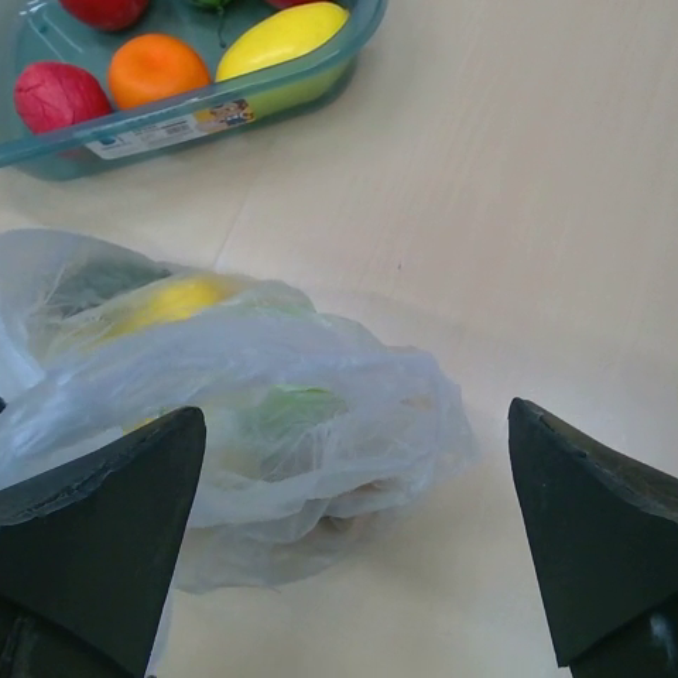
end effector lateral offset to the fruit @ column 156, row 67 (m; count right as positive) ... -0.154
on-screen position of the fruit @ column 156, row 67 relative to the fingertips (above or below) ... above
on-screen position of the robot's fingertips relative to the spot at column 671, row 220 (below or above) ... below
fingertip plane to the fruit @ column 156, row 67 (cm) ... 33.7
